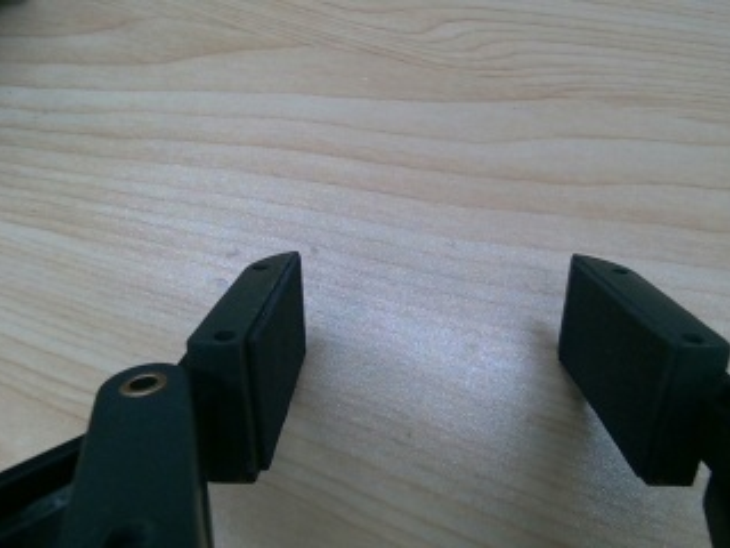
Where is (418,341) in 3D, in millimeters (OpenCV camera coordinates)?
(12, 15, 109)

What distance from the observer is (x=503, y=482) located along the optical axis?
0.094 meters

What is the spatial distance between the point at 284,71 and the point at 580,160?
9.1 centimetres

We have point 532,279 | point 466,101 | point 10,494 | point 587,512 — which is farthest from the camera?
point 466,101

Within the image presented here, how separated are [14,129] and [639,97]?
180 millimetres

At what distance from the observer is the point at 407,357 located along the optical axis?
107 millimetres

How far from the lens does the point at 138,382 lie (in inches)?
2.57

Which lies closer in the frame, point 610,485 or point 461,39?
point 610,485

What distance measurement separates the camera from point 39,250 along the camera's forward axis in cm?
12.5

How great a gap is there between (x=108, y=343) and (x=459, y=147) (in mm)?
99

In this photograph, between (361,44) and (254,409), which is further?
(361,44)

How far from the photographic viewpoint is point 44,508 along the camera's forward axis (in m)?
0.062

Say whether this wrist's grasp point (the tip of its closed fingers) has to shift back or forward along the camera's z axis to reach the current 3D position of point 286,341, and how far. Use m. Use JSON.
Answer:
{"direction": "back", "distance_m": 0.028}

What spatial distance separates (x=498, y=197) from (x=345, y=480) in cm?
7.7

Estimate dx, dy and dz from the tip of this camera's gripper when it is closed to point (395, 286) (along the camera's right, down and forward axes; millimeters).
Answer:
(-8, -4, 4)

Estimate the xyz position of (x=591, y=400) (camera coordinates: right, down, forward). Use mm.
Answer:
(38, 21, 81)

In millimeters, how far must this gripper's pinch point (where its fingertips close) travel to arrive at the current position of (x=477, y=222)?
26

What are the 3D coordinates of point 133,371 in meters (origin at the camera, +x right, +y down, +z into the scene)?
(-0.030, 0.013, 0.066)

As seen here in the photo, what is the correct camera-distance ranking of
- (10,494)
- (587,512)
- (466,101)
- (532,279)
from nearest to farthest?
(10,494), (587,512), (532,279), (466,101)

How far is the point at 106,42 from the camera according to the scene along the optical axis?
0.162 m

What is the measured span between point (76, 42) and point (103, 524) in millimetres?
166

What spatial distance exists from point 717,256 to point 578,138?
0.047m

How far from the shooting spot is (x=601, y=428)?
0.098m

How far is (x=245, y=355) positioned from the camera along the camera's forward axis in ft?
0.221

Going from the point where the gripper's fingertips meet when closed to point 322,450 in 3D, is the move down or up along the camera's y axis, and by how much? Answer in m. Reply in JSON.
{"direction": "down", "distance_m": 0.029}

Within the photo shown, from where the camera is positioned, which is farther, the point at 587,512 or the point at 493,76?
the point at 493,76

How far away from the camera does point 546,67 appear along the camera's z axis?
5.85 inches
